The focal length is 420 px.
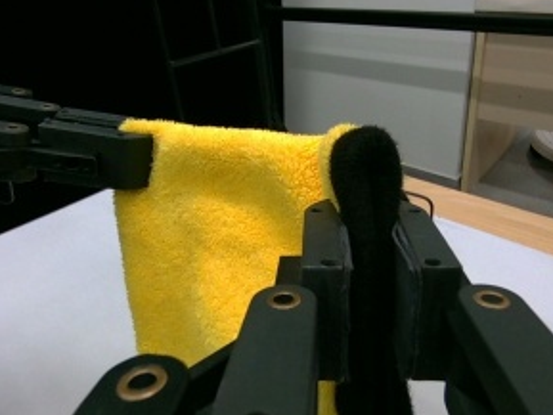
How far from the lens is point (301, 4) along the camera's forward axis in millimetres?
1660

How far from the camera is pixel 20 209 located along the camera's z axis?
1.508 meters

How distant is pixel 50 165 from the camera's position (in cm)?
17.0

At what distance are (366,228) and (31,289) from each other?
45.4cm

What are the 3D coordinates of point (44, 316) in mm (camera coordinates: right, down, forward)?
(-209, 100, 405)

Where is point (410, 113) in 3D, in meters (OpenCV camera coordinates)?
(0.520, -0.364, 1.561)

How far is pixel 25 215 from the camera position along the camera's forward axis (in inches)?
60.12

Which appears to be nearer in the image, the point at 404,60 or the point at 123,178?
the point at 123,178

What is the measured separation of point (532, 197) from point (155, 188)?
1.671 meters

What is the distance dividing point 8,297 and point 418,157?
148.1 centimetres

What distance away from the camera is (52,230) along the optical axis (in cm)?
53.6

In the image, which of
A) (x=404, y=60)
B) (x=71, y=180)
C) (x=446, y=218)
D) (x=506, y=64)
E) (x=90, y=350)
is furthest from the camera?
(x=404, y=60)

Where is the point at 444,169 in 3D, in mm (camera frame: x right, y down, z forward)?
(659, -150, 1561)

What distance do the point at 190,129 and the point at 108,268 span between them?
0.326 meters

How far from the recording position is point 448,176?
1560mm

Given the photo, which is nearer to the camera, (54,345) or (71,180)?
(71,180)

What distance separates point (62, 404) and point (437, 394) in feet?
0.882

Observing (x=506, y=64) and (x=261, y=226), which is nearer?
(x=261, y=226)

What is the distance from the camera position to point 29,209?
1.527 meters

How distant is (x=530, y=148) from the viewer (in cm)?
182.3

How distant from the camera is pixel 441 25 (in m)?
1.025

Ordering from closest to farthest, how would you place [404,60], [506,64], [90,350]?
[90,350] < [506,64] < [404,60]

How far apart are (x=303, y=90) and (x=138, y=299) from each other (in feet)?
5.869
